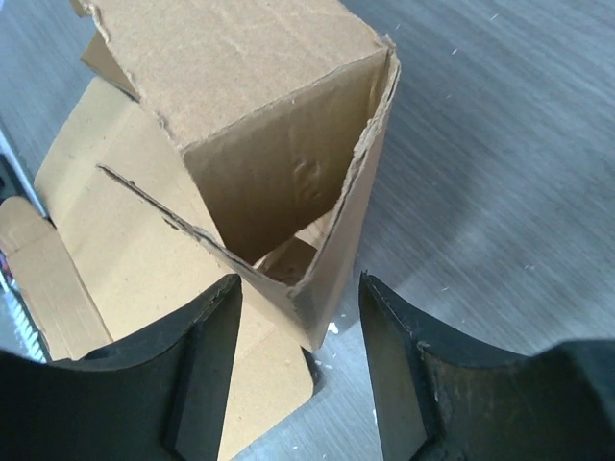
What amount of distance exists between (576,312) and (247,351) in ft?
0.72

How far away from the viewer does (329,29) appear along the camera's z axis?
9.1 centimetres

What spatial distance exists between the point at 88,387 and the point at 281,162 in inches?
2.70

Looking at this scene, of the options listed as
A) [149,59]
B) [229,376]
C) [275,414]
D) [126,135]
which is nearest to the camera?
[149,59]

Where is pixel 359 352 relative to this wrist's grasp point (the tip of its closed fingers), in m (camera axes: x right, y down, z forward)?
(0.041, 0.063, 0.108)

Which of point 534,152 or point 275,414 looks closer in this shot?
point 534,152

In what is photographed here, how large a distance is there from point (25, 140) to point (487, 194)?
0.52 metres

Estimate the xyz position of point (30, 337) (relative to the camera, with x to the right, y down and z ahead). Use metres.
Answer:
(-0.320, 0.121, 0.439)

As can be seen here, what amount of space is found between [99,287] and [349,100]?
0.37 m

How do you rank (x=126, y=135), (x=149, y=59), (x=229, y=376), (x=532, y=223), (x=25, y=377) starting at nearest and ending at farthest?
(x=25, y=377) < (x=149, y=59) < (x=229, y=376) < (x=532, y=223) < (x=126, y=135)

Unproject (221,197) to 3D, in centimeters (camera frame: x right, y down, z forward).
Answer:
(-2.1, -1.0, 9.7)

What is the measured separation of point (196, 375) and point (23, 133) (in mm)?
515

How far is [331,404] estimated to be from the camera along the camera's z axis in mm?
266

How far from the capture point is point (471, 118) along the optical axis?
0.747 ft

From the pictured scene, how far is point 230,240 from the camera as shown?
0.12 meters

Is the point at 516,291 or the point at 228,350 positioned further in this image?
the point at 516,291

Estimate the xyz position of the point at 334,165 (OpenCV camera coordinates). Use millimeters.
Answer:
(10, -21, 114)

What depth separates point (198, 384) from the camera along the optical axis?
90 mm

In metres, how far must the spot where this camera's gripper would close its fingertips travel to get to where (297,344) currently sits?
0.14

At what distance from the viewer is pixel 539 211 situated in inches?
8.29

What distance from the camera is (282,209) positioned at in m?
0.12

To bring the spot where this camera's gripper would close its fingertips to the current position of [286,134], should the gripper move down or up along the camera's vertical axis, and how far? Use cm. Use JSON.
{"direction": "up", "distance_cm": 4.2}

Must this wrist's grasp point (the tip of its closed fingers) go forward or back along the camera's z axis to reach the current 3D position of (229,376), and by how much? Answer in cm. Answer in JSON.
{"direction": "back", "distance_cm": 2.6}

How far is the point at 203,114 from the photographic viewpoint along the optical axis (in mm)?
80

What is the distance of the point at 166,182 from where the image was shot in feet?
1.12

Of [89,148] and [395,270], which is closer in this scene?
[395,270]

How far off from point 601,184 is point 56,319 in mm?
491
